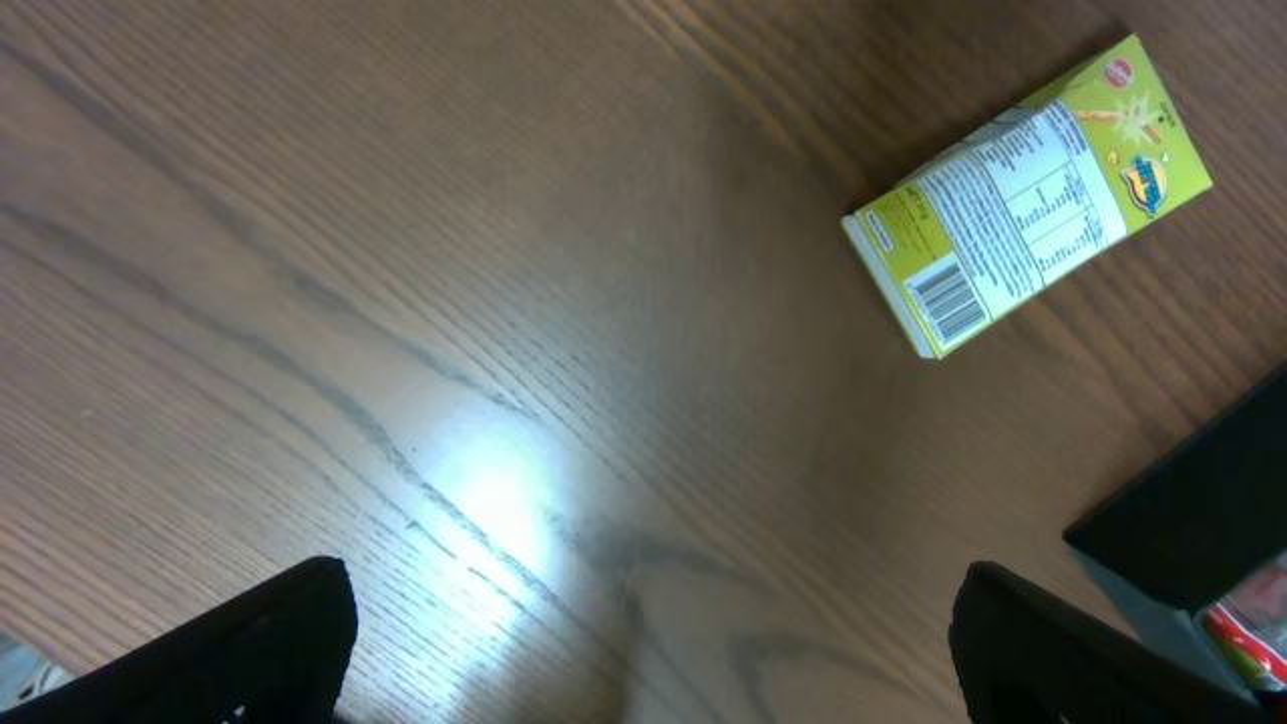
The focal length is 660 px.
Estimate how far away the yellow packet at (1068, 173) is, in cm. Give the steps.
Physical span ≈ 15.2 cm
Opposite edges: (882, 292), (1173, 107)
Span in the image = √((1173 − 882)² + (292 − 107)²) = 345 px
Depth = focal length × physical span ÷ span in the image = 660 × 15.2 ÷ 345 = 29.1 cm
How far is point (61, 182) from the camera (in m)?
0.319
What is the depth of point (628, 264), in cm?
32.5
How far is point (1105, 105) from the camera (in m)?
0.286
